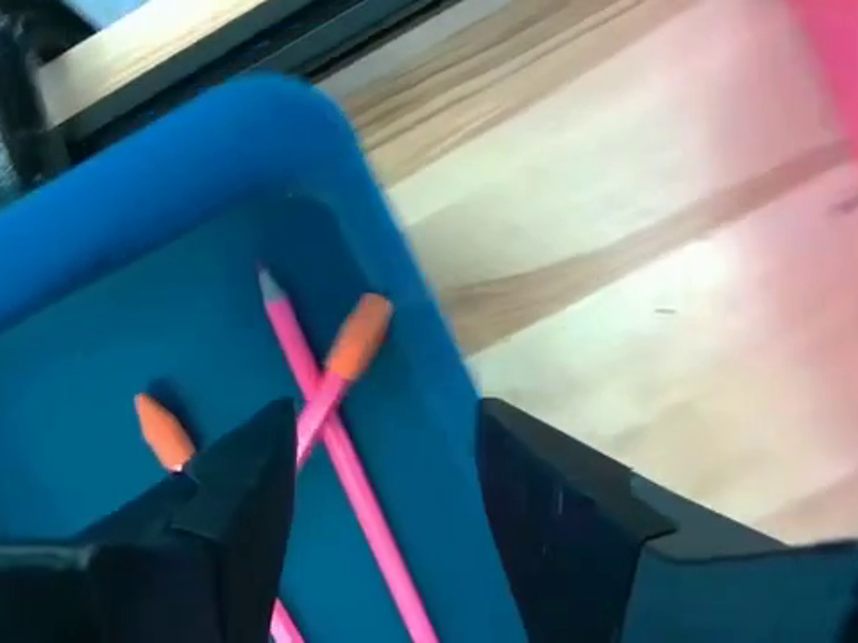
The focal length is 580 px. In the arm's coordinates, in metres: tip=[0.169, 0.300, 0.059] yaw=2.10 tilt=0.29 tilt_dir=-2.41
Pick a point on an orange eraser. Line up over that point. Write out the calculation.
Orange eraser: pixel (361, 333)
Going straight down, the gripper lands at: (391, 375)
Offset right in the image: about -0.009 m
Offset up in the image: about 0.013 m
Image right, in the arm's axes = (cos(yaw), sin(yaw)) = (cos(2.10), sin(2.10)) = (-0.505, 0.863)
Image up, in the arm's axes = (-sin(yaw), cos(yaw)) = (-0.863, -0.505)
Move = offset right * image right + offset up * image up = -0.009 * (-0.505, 0.863) + 0.013 * (-0.863, -0.505) = (-0.007, -0.014) m
Target = tip + move = (0.169, 0.300) + (-0.007, -0.014) = (0.162, 0.286) m
Length of the move = sqrt((-0.007)^2 + (-0.014)^2) = 0.016 m
Lined up before moving (within 0.02 m)? 0.016 < 0.02, so yes
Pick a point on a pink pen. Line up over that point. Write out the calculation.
Pink pen: pixel (277, 306)
Going straight down, the gripper lands at: (391, 375)
Offset right in the image: about -0.034 m
Offset up in the image: about 0.021 m
Image right, in the arm's axes = (cos(yaw), sin(yaw)) = (cos(2.10), sin(2.10)) = (-0.505, 0.863)
Image up, in the arm's axes = (-sin(yaw), cos(yaw)) = (-0.863, -0.505)
Move = offset right * image right + offset up * image up = -0.034 * (-0.505, 0.863) + 0.021 * (-0.863, -0.505) = (-0.001, -0.040) m
Target = tip + move = (0.169, 0.300) + (-0.001, -0.040) = (0.168, 0.260) m
Length of the move = sqrt((-0.001)^2 + (-0.040)^2) = 0.040 m
Lined up before moving (within 0.02 m)? 0.040 >= 0.02, so no
